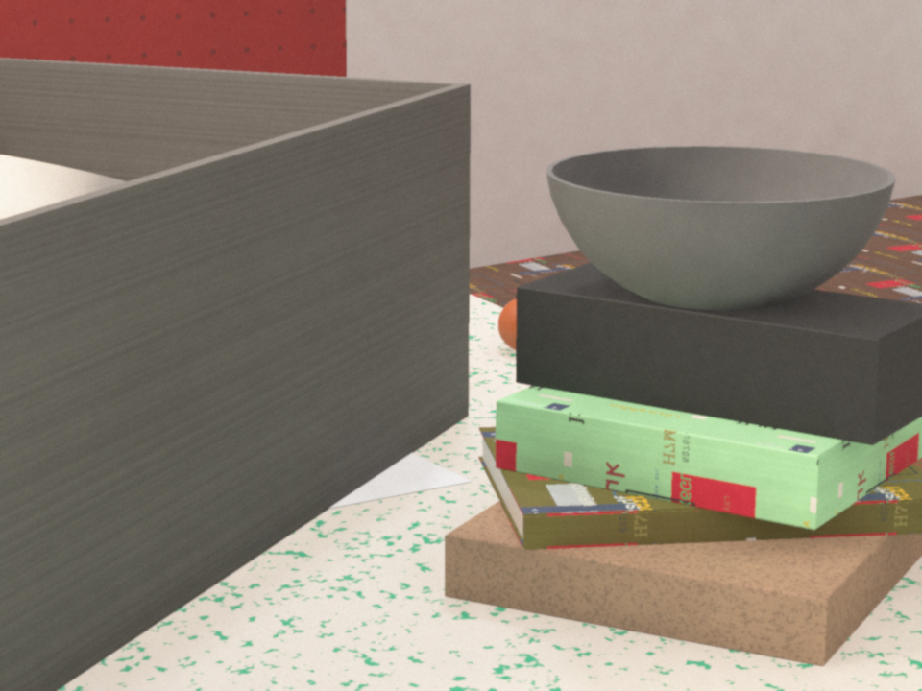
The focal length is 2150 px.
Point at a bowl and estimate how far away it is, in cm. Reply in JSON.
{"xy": [718, 235], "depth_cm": 103.5}
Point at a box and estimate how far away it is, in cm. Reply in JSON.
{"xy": [728, 355], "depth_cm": 108.1}
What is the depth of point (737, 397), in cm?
108.3
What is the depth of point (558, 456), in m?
1.111
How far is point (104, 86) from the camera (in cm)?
146.4
